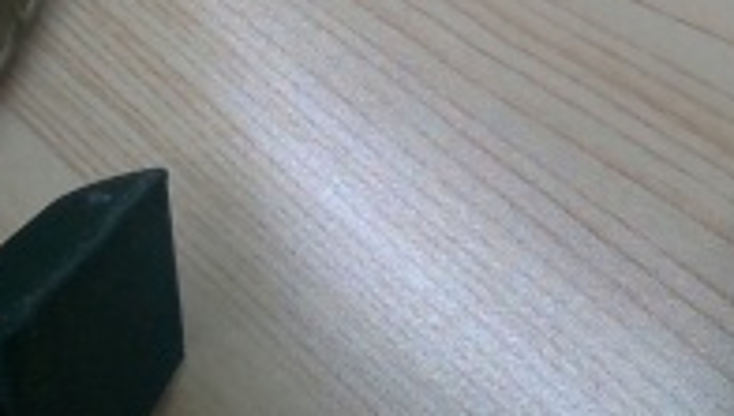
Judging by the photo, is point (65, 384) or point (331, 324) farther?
point (331, 324)

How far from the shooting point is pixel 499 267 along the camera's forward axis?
0.104 meters

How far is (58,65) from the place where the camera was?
124mm

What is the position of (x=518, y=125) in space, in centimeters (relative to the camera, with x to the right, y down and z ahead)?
(2.2, -1.2, 11.3)

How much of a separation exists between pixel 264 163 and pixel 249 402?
0.107 feet

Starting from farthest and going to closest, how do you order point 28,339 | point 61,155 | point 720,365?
1. point 61,155
2. point 720,365
3. point 28,339

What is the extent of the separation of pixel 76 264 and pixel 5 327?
1.0 cm

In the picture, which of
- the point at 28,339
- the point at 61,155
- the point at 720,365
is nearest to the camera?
the point at 28,339

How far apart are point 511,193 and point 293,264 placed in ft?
0.099

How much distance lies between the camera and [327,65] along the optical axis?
0.393 feet

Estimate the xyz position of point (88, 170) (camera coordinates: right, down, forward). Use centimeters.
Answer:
(-3.8, -0.5, 11.6)

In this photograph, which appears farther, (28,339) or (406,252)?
(406,252)

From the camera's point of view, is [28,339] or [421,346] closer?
[28,339]

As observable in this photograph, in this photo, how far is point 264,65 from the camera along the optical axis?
12.1 cm

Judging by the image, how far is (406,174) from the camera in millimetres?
111

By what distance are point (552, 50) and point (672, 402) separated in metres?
0.053

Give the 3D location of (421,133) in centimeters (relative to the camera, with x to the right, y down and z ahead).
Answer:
(0.8, -1.1, 11.4)

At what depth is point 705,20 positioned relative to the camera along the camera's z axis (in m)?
0.118

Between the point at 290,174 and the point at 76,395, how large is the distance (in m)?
0.045

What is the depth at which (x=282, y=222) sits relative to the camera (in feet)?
0.359

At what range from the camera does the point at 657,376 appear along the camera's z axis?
96 mm

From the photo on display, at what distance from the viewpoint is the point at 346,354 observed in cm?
10.1
